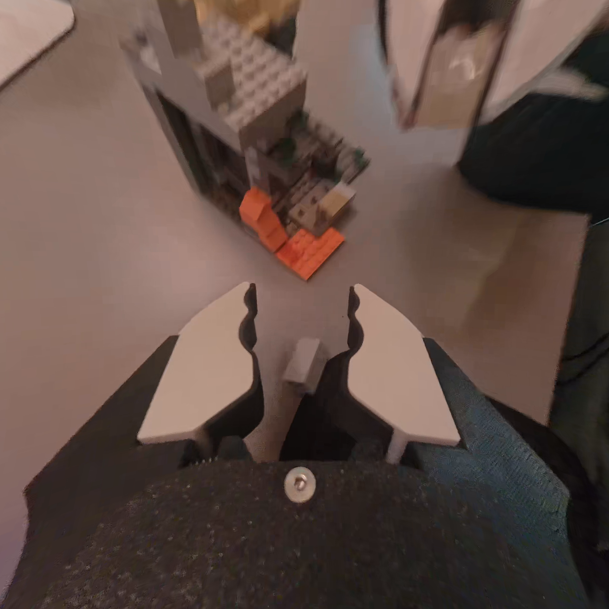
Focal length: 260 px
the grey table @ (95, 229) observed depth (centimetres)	20
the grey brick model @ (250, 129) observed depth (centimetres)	12
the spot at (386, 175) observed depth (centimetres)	24
